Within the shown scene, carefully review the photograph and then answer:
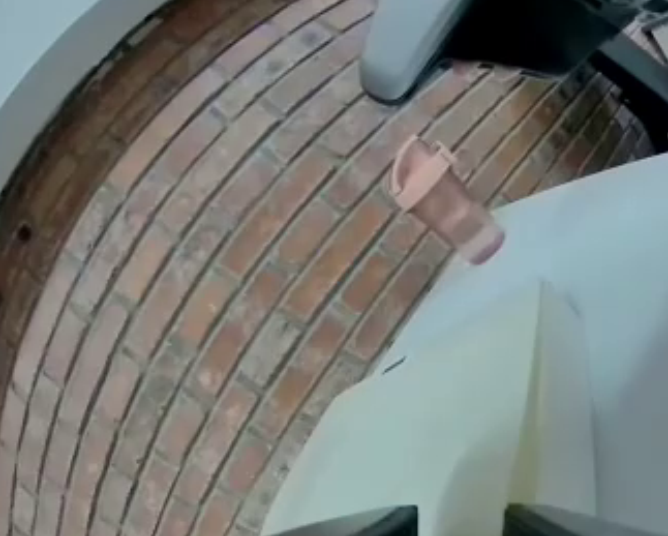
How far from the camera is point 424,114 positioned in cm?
55.8

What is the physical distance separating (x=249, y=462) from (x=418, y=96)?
27.59 inches

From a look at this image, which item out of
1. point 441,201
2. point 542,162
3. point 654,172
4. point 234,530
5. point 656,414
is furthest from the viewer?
point 542,162

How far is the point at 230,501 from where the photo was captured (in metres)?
0.465

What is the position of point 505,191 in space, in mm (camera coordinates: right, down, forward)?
(323, -168, 563)

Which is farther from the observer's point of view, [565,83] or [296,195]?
[565,83]

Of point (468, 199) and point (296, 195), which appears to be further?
point (296, 195)

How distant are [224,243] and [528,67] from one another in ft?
1.505

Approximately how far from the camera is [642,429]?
85mm

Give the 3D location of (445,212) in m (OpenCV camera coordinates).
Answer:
(0.142, -0.078, 0.402)

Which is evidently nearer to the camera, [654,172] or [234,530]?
[654,172]

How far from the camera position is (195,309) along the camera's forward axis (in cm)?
49.4

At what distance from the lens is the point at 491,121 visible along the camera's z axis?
0.573m

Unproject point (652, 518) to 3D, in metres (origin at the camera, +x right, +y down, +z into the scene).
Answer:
(0.122, 0.099, 0.053)

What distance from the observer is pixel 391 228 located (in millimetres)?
534

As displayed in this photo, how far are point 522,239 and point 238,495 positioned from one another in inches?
23.76

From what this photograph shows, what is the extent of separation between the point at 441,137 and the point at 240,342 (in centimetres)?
48.9

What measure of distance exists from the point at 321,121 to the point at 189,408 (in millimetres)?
497

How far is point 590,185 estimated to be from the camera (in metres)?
0.290

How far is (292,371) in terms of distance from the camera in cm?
49.8

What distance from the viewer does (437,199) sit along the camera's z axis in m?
0.396

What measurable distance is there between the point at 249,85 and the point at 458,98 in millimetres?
370

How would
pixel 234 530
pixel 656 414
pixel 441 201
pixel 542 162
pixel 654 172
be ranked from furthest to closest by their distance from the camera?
1. pixel 542 162
2. pixel 234 530
3. pixel 441 201
4. pixel 654 172
5. pixel 656 414
